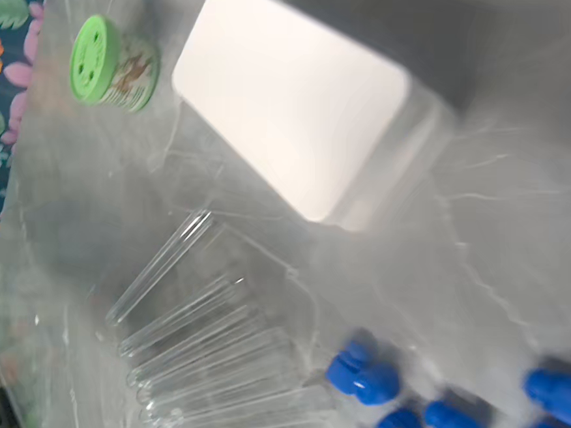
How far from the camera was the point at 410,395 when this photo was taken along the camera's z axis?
21.2 cm

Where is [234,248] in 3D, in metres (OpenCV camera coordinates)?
(-0.035, 0.021, 0.287)

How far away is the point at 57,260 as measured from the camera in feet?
1.50

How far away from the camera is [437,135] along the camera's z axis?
0.657ft

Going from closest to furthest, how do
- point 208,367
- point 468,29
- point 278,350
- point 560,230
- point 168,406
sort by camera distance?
point 560,230 → point 468,29 → point 278,350 → point 208,367 → point 168,406

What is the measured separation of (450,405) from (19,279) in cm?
52.2

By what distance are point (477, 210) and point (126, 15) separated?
0.36 m

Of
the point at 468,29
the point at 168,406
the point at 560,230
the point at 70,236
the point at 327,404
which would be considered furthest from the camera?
the point at 70,236

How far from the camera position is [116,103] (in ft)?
1.16

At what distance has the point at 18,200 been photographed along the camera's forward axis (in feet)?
1.81

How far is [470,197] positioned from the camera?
0.21 metres

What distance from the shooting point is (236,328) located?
0.916 feet

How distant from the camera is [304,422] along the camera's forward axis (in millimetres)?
243

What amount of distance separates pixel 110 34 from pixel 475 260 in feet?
0.96

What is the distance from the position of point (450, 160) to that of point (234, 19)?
12.3cm

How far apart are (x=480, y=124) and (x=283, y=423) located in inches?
6.79

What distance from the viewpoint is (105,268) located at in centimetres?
38.7

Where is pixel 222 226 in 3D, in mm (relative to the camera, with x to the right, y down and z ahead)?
(-44, 8, 296)

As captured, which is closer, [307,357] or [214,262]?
[307,357]

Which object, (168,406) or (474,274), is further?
(168,406)

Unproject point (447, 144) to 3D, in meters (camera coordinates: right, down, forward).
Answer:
(0.069, -0.029, 0.212)

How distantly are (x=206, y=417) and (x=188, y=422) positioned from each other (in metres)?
0.02
